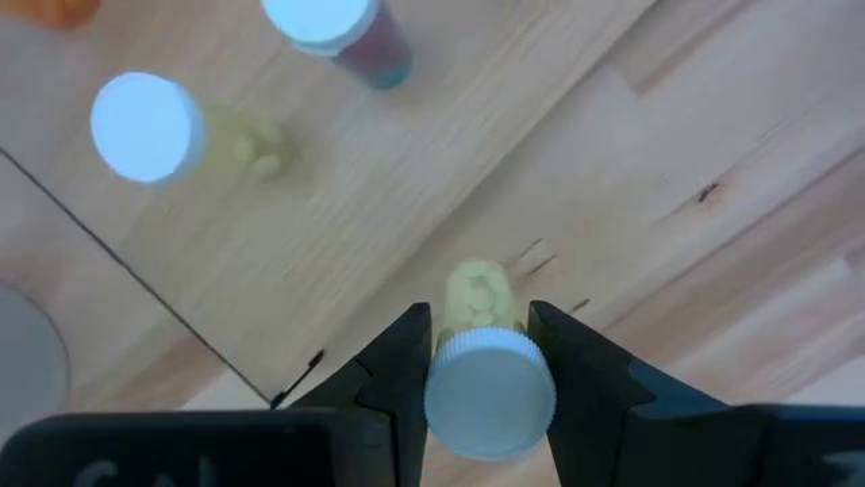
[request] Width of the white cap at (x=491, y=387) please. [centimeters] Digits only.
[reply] 2.5
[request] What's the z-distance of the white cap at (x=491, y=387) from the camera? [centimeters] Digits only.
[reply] 8.3
